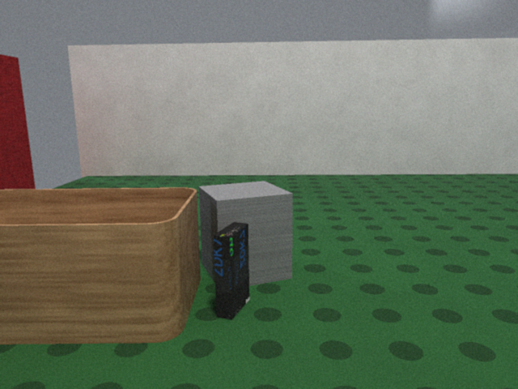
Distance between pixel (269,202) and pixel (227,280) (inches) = 3.1
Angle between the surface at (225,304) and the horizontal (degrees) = 90
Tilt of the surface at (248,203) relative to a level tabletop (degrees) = 90
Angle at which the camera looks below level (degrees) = 12
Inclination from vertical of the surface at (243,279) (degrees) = 0
